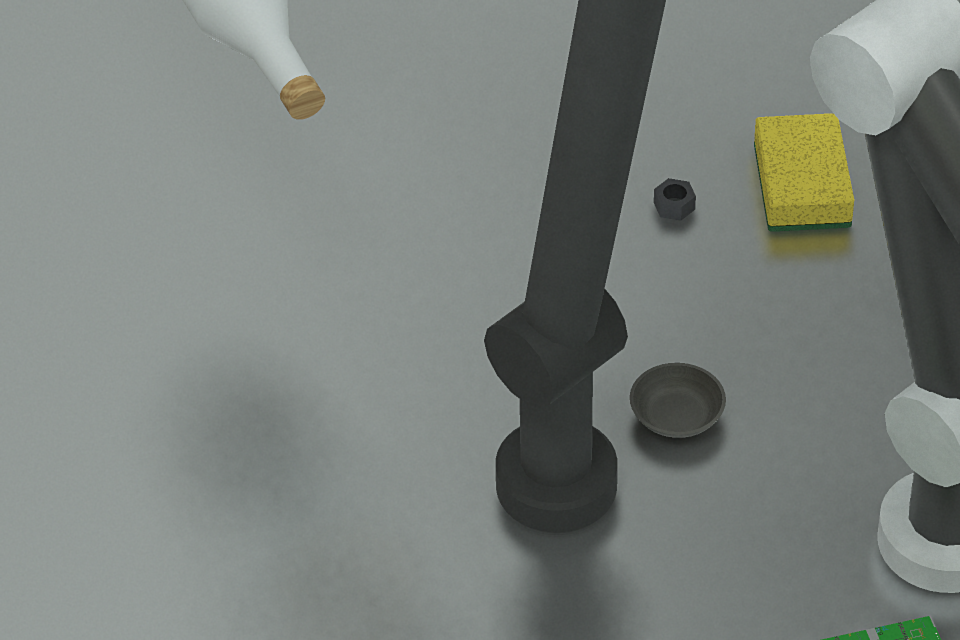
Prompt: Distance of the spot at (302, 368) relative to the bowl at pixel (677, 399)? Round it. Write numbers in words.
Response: thirty-one centimetres

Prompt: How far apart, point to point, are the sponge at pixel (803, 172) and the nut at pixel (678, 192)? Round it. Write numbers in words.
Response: eleven centimetres

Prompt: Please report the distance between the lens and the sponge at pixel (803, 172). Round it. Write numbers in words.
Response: two hundred fifty-six centimetres

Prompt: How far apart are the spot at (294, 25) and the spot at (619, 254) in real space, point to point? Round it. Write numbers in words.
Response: forty-two centimetres

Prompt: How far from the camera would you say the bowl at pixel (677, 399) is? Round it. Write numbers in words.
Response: two hundred forty-three centimetres

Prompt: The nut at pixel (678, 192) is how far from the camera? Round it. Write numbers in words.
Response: two hundred fifty-nine centimetres

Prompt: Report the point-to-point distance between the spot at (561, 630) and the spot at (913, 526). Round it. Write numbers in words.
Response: twenty-eight centimetres

